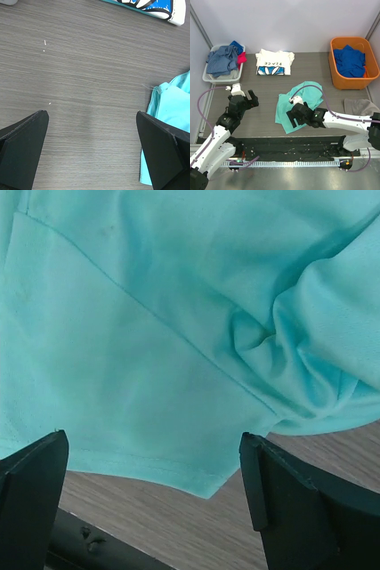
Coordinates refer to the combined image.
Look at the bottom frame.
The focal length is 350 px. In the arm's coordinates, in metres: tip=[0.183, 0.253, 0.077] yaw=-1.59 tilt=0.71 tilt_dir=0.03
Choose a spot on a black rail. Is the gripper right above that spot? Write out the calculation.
Black rail: pixel (98, 545)
Spot straight below the gripper: (159, 419)
Gap right in the image ≈ -0.040 m
Gap up in the image ≈ -0.091 m
Image right, in the arm's axes = (cos(yaw), sin(yaw)) = (cos(-1.59), sin(-1.59)) = (-0.019, -1.000)
Image up, in the arm's axes = (-sin(yaw), cos(yaw)) = (1.000, -0.019)
Move = gap right * image right + gap up * image up = -0.040 * (-0.019, -1.000) + (-0.091) * (1.000, -0.019) = (-0.090, 0.042) m
Target = tip + move = (0.183, 0.253) + (-0.090, 0.042) = (0.093, 0.295) m
Length of the move = sqrt((-0.090)^2 + 0.042^2) = 0.099 m
Lined up (within 0.02 m)? 0.099 >= 0.02, so no
